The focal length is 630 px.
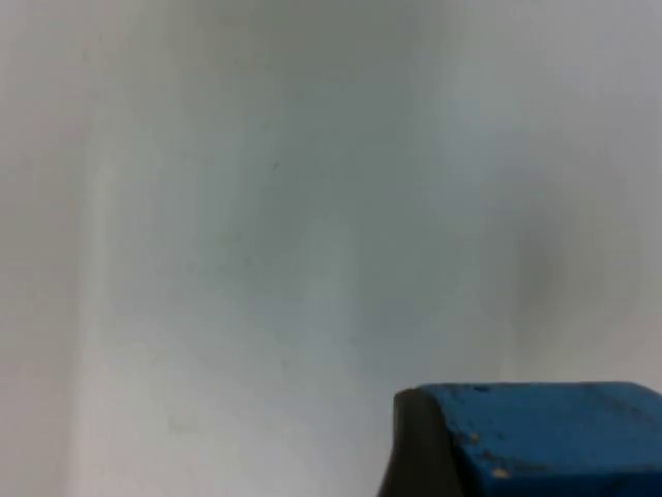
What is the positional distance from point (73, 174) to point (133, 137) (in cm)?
2.1

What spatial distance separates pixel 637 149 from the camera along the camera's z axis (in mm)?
211

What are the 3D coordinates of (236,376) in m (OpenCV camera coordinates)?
(-0.030, 0.035, 0.203)

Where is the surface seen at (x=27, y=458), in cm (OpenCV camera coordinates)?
(-9.4, 6.0, 19.8)

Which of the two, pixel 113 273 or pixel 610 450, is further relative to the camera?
pixel 113 273

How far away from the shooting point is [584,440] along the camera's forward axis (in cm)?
10.2

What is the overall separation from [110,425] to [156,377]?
2.1 cm

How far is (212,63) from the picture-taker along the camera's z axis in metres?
0.196

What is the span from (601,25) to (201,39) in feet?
0.422

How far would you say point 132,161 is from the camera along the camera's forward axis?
196mm

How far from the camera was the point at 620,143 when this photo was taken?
0.690 ft

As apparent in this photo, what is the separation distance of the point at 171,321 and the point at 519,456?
132 millimetres

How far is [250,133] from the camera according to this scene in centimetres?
19.9

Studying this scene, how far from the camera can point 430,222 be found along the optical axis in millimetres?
206

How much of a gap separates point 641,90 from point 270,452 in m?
0.170

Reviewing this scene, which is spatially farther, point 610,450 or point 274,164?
point 274,164

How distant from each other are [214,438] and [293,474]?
28mm

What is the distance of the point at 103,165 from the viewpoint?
0.195m

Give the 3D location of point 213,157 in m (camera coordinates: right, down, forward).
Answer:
(-0.036, -0.034, 0.198)

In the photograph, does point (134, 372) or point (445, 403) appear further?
point (134, 372)

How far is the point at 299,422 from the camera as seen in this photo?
0.206 meters
